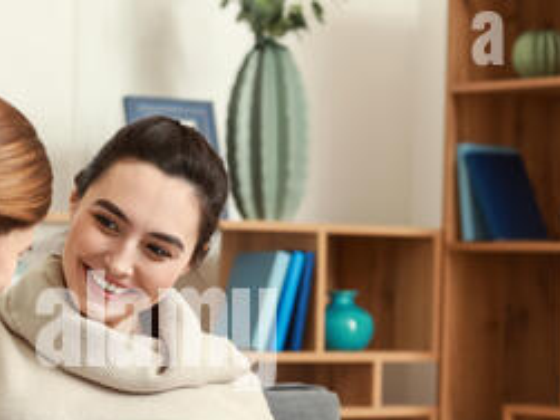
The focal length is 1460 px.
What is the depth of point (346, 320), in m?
3.507
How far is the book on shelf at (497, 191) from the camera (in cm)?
354.5
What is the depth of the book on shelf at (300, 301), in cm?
342.0
